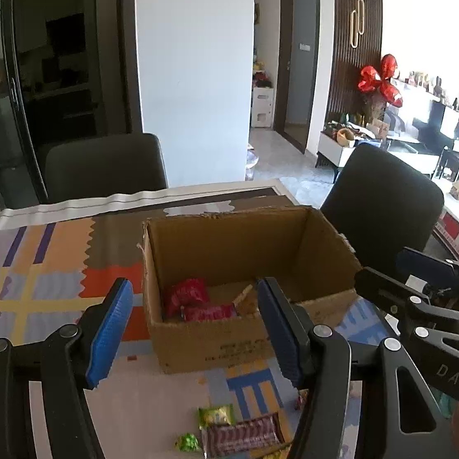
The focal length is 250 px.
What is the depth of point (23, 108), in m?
1.140
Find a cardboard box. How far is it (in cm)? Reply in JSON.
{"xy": [293, 245], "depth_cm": 36.2}
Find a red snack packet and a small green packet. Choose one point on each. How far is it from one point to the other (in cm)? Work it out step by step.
Red snack packet: at (189, 291), depth ≈ 34.3 cm
Small green packet: at (210, 416), depth ≈ 22.8 cm
Difference in the image plane ≈ 13.1 cm
Depth difference = 34.3 - 22.8 = 11.5 cm
Straight-line distance = √(difference in the image plane² + depth difference²) = √(13.1² + 11.5²) = 17.4 cm
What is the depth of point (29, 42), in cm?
219.9
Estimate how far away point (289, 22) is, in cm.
242.5
